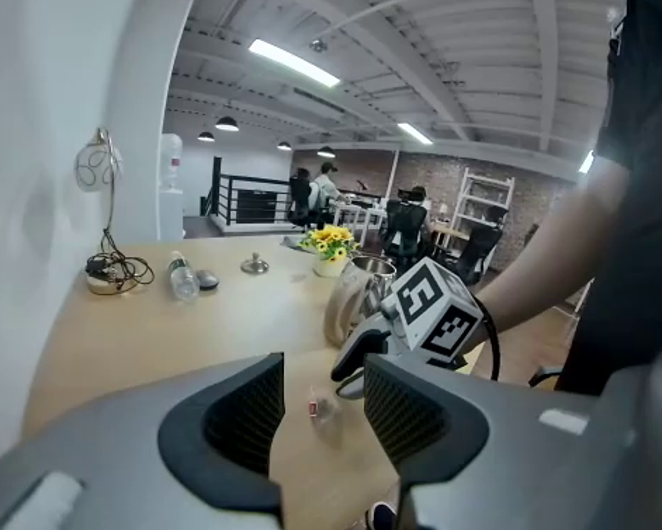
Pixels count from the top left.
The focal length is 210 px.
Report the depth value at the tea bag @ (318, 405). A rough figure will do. 30 centimeters.
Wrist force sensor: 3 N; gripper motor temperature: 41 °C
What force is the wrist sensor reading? The wrist force sensor reads 3 N.
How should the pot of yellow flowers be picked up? Grip the pot gently around its sides and keep it upright, without squeezing the flowers.
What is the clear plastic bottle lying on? The clear plastic bottle is lying on the wooden table.
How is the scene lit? Brightly, by ceiling lights
